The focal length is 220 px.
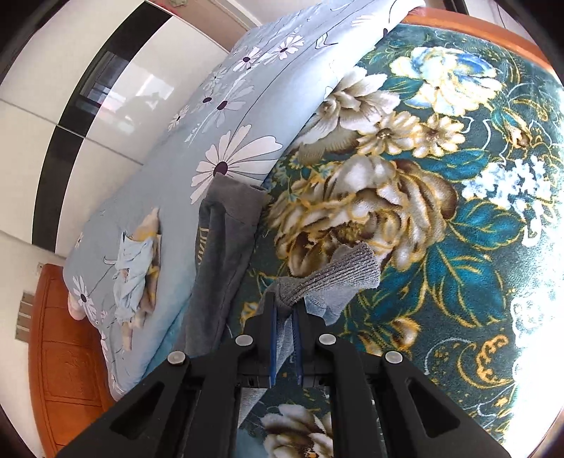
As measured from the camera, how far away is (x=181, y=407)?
48 mm

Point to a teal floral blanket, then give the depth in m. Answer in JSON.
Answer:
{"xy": [440, 218], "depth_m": 0.178}

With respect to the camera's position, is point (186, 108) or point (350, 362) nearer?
point (350, 362)

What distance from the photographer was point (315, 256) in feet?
0.864

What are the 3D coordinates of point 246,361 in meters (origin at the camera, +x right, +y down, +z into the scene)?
(-0.013, 0.044, 0.071)

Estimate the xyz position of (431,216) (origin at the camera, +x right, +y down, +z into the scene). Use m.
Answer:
(0.157, -0.027, 0.185)

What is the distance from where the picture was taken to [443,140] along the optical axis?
0.610 feet

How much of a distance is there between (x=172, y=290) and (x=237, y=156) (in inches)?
11.88

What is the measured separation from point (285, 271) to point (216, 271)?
113 millimetres

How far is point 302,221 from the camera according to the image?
290 mm

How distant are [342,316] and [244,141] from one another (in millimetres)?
311

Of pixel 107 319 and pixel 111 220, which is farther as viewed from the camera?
pixel 111 220

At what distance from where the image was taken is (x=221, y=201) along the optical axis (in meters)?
0.323

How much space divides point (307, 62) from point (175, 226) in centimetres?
44.6

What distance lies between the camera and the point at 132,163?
1.247 m

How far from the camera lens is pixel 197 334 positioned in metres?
0.296

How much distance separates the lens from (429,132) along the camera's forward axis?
0.200 metres

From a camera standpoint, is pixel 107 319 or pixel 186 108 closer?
pixel 107 319
